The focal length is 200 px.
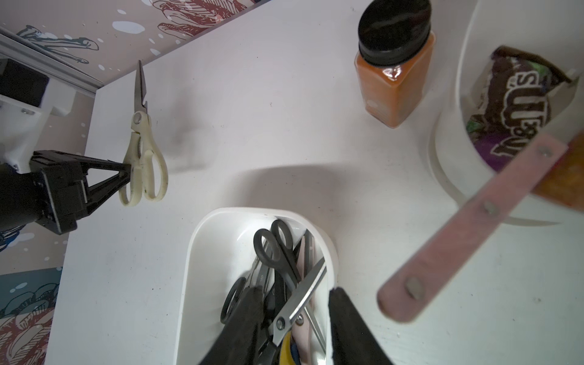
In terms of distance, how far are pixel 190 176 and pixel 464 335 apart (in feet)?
1.194

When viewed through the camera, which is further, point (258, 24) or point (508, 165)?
point (258, 24)

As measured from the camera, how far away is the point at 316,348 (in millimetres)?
210

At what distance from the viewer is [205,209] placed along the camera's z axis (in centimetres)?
30.4

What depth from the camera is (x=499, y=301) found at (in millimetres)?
161

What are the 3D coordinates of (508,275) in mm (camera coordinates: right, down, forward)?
(172, 70, 161)

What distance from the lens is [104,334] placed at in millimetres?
354

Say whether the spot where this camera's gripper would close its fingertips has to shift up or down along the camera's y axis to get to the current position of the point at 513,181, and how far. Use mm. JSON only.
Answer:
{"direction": "up", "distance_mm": 51}

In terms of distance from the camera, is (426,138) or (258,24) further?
(258,24)

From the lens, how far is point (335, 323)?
7.8 centimetres

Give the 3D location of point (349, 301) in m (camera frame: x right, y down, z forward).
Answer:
(0.023, 0.045, 0.081)

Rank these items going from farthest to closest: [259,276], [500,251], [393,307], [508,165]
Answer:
[259,276] → [500,251] → [508,165] → [393,307]

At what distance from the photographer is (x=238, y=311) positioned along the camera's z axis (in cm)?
7.7

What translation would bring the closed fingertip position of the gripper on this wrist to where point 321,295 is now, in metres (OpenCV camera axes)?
(0.032, 0.062, 0.121)

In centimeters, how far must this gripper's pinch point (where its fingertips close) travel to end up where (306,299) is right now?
12.5

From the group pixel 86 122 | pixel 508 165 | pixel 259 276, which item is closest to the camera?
pixel 508 165

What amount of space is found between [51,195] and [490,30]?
366 millimetres

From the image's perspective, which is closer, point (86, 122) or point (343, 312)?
point (343, 312)

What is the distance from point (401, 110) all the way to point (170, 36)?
484 millimetres

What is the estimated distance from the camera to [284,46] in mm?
295

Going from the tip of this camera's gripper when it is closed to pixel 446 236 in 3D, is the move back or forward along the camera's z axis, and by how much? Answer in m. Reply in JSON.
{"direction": "back", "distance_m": 0.020}

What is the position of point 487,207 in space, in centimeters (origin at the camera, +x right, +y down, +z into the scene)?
(7.7, 1.0, 8.0)

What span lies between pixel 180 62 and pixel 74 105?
0.380 meters

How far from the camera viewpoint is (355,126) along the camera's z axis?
23.2cm

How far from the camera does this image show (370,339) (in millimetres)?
65

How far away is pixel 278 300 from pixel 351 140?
0.179 meters

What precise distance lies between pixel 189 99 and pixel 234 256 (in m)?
0.269
